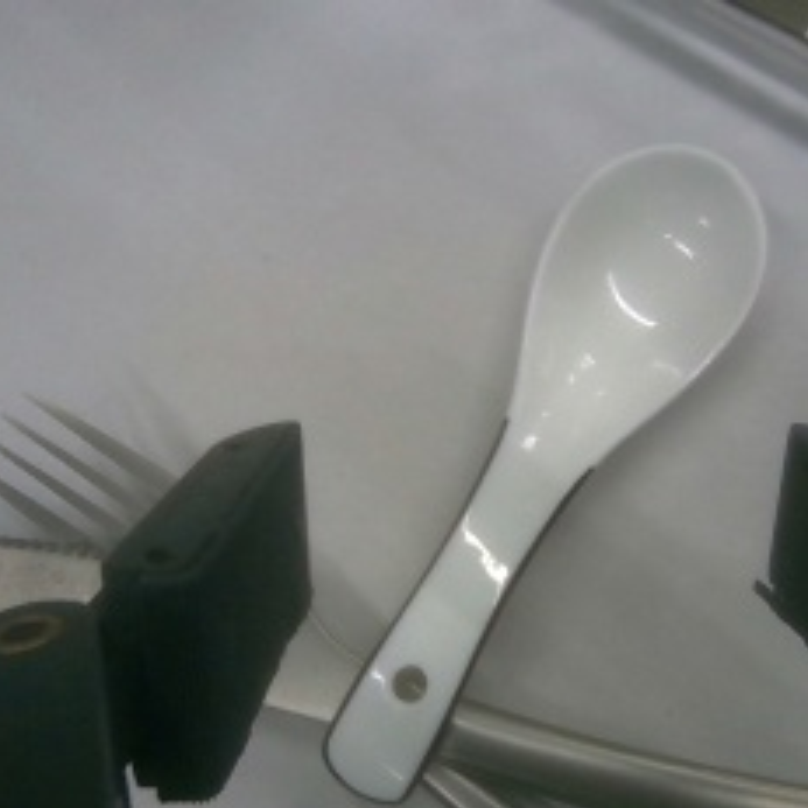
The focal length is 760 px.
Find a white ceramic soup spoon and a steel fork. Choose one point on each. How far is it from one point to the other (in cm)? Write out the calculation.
White ceramic soup spoon: pixel (571, 410), depth: about 14.3 cm
Steel fork: pixel (71, 459), depth: about 16.3 cm
Difference in the image plane: about 10.5 cm
Depth difference = 16.3 - 14.3 = 2.0 cm
Straight-line distance = sqrt(difference in the image plane^2 + depth difference^2) = sqrt(10.5^2 + 2.0^2) = 10.7 cm
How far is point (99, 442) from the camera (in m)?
0.164
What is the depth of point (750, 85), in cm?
18.0
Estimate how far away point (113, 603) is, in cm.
6.5
